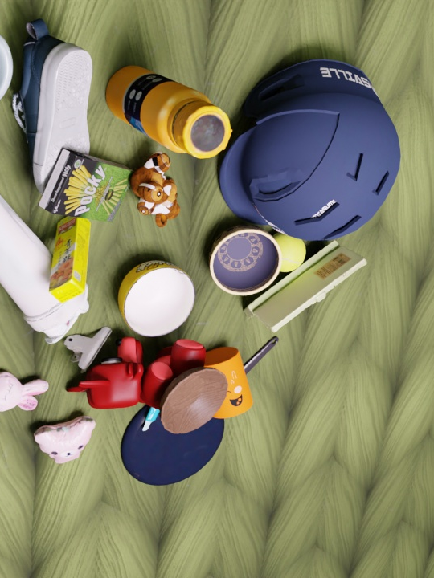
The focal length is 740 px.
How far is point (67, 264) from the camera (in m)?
0.984
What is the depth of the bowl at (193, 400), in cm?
108.1
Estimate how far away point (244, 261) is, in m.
1.127
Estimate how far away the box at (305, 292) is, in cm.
119.5
